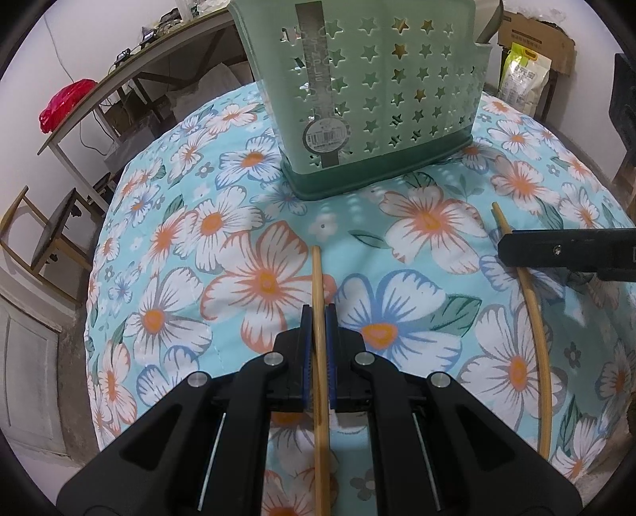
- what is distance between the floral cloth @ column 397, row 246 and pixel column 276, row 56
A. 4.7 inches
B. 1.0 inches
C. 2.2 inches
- A
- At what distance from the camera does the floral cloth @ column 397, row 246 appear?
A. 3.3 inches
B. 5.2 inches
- B
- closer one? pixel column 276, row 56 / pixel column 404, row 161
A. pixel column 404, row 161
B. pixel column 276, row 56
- B
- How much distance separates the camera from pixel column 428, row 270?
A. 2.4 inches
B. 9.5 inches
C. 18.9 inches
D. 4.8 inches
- D
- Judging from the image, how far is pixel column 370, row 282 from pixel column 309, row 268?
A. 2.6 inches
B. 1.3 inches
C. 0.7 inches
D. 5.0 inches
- B
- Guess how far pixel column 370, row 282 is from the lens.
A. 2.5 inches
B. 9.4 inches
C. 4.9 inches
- C
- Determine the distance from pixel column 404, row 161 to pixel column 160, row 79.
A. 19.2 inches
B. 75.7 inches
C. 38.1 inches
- B
